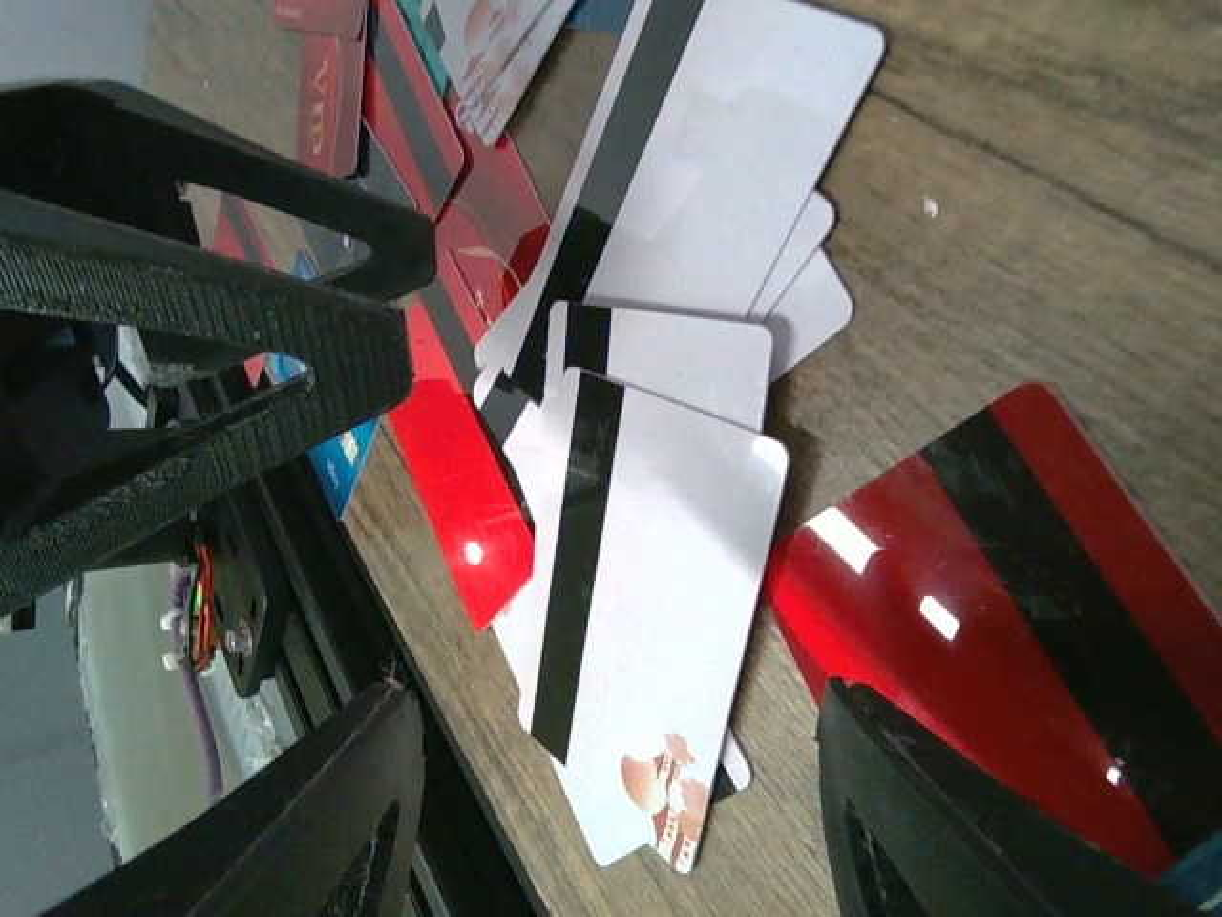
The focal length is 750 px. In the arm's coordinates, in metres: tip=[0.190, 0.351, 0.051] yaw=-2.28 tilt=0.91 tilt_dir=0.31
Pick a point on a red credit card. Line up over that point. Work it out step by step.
Red credit card: pixel (990, 583)
Spot straight below the gripper: (792, 670)
Offset right in the image: about 0.030 m
Offset up in the image: about 0.018 m
Image right, in the arm's axes = (cos(yaw), sin(yaw)) = (cos(-2.28), sin(-2.28)) = (-0.651, -0.759)
Image up, in the arm's axes = (-sin(yaw), cos(yaw)) = (0.759, -0.651)
Move = offset right * image right + offset up * image up = 0.030 * (-0.651, -0.759) + 0.018 * (0.759, -0.651) = (-0.006, -0.034) m
Target = tip + move = (0.190, 0.351) + (-0.006, -0.034) = (0.184, 0.317) m
Distance to move = sqrt((-0.006)^2 + (-0.034)^2) = 0.035 m
Already lined up (within 0.02 m)? 0.035 >= 0.02, so no
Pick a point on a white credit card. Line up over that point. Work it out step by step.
White credit card: pixel (722, 113)
Spot straight below the gripper: (792, 670)
Offset right in the image: about -0.011 m
Offset up in the image: about 0.092 m
Image right, in the arm's axes = (cos(yaw), sin(yaw)) = (cos(-2.28), sin(-2.28)) = (-0.651, -0.759)
Image up, in the arm's axes = (-sin(yaw), cos(yaw)) = (0.759, -0.651)
Move = offset right * image right + offset up * image up = -0.011 * (-0.651, -0.759) + 0.092 * (0.759, -0.651) = (0.077, -0.052) m
Target = tip + move = (0.190, 0.351) + (0.077, -0.052) = (0.267, 0.299) m
Distance to move = sqrt(0.077^2 + (-0.052)^2) = 0.093 m
Already lined up (within 0.02 m)? 0.093 >= 0.02, so no
